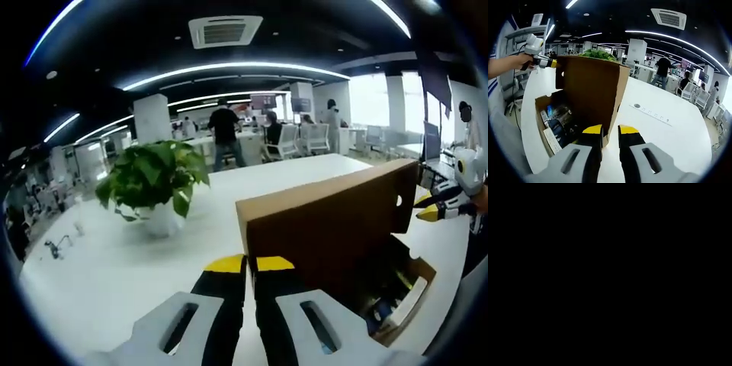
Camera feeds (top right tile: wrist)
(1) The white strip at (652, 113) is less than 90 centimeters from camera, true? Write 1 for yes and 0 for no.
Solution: 1
